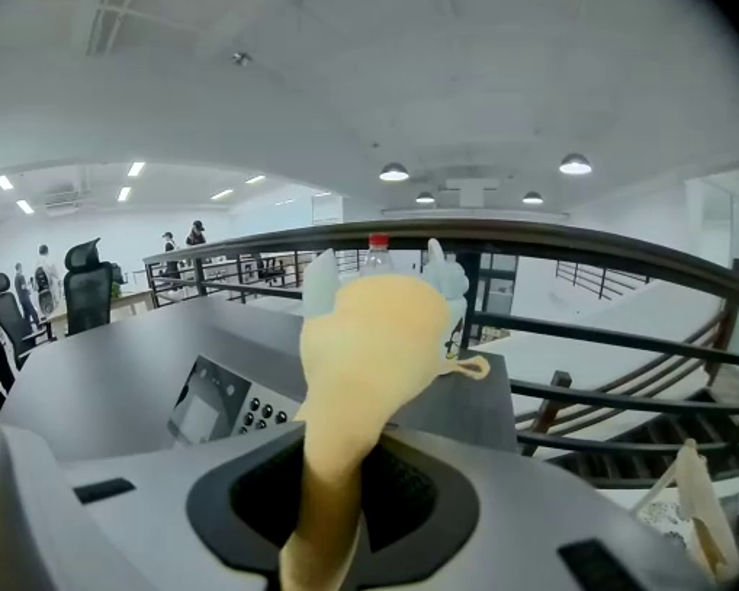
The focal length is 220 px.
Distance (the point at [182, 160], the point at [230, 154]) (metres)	0.7
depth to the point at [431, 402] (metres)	0.3
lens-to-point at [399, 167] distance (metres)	3.5
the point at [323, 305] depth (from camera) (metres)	0.4
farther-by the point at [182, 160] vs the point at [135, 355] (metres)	1.5
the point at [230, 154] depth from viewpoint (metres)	2.4
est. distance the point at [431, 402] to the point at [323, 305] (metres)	0.2
